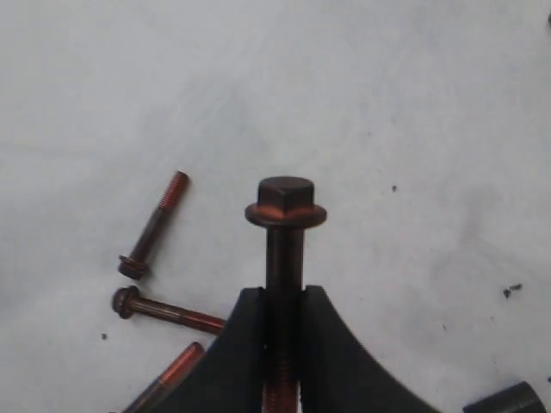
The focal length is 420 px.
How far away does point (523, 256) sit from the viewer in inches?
9.30

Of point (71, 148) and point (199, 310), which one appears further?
point (71, 148)

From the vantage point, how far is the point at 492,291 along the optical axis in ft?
0.773

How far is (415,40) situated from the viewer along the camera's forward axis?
28.1cm

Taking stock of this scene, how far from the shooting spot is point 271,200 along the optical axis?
0.100 metres

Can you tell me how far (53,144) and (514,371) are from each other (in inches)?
13.64

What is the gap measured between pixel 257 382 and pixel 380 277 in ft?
0.639

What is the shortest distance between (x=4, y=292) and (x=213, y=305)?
16.5 cm

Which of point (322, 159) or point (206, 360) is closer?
point (206, 360)

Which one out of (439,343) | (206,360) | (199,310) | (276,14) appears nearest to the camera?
(206,360)

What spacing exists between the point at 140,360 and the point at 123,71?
0.701 feet

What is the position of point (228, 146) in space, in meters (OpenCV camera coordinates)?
(-0.037, -0.028, 0.297)

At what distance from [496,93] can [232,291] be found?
20.6 cm

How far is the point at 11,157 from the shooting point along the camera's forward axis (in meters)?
0.342

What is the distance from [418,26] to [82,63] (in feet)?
0.857

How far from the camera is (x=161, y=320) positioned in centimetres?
27.8

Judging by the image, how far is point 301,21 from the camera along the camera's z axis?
305mm

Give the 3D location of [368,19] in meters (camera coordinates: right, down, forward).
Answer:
(0.061, -0.116, 0.293)

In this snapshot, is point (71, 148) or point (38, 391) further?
point (71, 148)

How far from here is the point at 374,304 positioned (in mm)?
249

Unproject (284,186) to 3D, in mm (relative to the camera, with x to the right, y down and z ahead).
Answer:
(1, 0, 100)

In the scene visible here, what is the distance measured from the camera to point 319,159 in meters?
0.278

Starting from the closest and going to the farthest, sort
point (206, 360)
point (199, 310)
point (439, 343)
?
point (206, 360)
point (439, 343)
point (199, 310)
